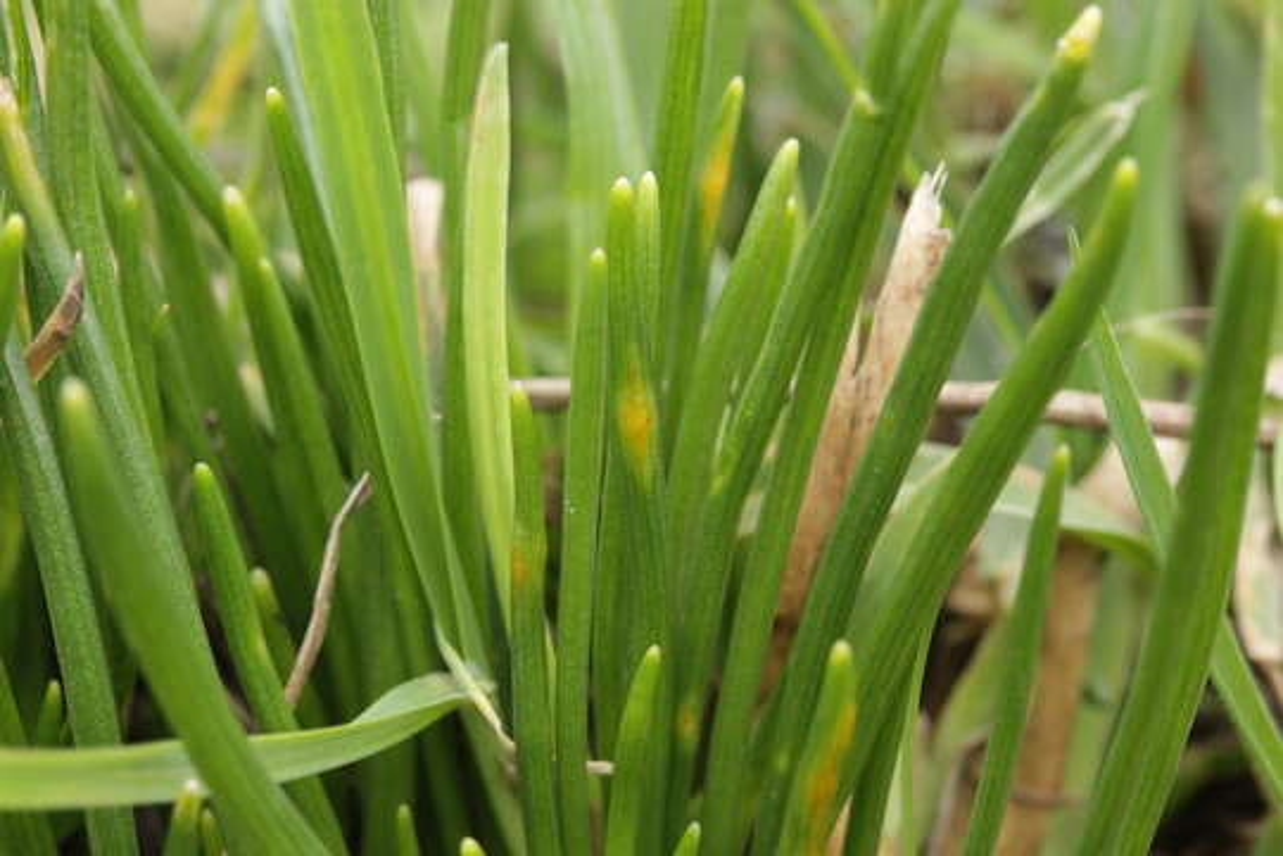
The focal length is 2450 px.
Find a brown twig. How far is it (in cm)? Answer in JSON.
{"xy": [324, 593], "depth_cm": 20.8}
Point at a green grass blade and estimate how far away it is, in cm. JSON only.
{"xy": [490, 312], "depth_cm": 20.7}
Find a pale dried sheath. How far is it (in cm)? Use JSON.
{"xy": [866, 386], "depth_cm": 22.7}
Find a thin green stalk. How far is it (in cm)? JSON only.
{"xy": [702, 441], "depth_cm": 20.7}
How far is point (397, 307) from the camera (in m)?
0.207
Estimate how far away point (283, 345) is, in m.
0.217
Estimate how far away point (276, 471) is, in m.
0.228
